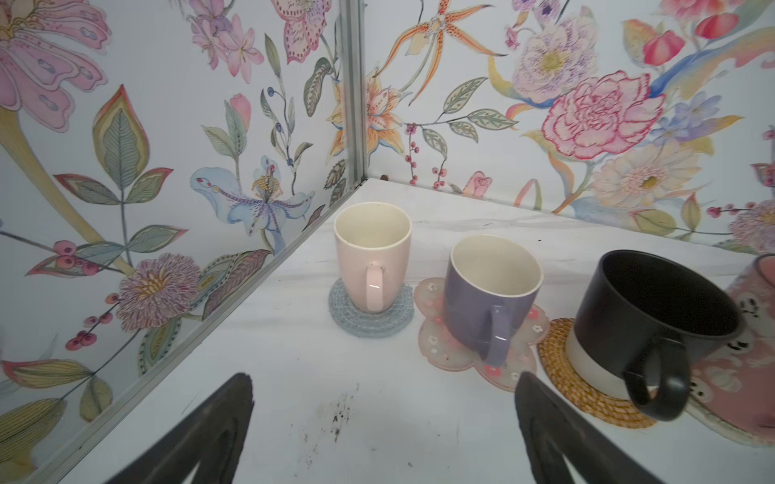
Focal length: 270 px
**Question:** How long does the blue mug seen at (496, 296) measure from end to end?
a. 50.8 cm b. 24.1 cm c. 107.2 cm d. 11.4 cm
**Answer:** d.

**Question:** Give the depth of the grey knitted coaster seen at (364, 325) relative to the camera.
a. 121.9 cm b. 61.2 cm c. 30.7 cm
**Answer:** c.

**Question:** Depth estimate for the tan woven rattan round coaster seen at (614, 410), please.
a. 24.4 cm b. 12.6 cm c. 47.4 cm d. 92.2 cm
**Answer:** a.

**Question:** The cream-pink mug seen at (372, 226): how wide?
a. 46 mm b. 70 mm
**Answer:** b.

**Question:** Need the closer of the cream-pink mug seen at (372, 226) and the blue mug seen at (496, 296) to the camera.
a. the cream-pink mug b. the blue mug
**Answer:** b.

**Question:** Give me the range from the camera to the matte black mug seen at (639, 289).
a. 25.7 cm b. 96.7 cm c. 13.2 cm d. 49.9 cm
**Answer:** a.

